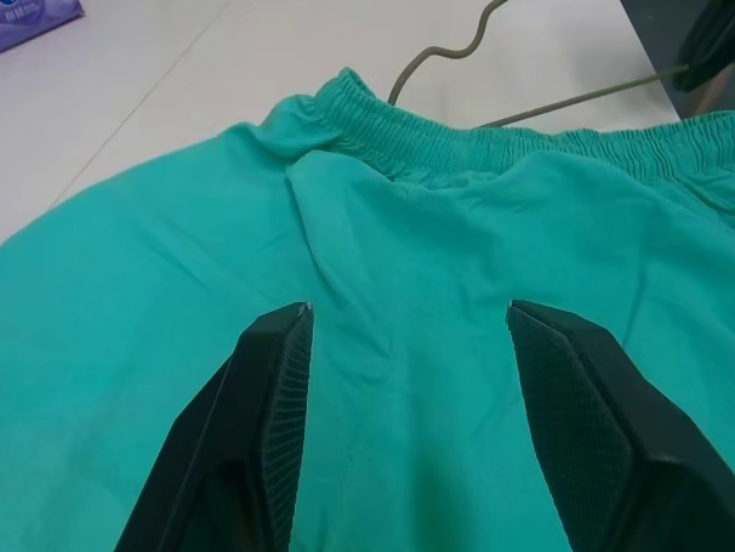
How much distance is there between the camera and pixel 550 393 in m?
0.08

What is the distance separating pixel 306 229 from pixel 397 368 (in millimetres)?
73

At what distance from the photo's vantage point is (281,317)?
3.62 inches

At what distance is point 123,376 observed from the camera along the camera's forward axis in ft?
0.63

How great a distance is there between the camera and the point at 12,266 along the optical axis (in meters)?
0.23

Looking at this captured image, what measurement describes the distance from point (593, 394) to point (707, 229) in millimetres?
164

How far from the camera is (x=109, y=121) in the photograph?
345 mm

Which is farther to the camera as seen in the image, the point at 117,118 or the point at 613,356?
the point at 117,118

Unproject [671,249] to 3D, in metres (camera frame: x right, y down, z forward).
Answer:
(0.123, -0.011, 0.191)

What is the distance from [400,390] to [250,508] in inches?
4.43

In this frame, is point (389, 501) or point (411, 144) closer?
point (389, 501)

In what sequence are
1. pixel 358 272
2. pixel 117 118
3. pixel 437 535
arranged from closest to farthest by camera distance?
pixel 437 535 < pixel 358 272 < pixel 117 118

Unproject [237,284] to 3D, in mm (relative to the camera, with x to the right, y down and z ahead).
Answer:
(-57, 4, 213)

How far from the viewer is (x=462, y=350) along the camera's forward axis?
0.598 ft

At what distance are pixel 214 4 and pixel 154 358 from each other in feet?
1.43

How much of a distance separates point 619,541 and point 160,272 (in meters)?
0.21

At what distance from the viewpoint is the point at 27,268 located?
22.7cm

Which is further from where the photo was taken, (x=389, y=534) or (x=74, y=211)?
(x=74, y=211)

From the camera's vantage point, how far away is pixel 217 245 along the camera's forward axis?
8.89 inches

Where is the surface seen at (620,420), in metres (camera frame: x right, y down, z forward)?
(0.033, 0.019, 0.062)

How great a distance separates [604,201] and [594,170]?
0.045ft

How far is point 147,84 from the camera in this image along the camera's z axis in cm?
38.0

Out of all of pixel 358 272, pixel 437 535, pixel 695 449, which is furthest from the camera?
pixel 358 272
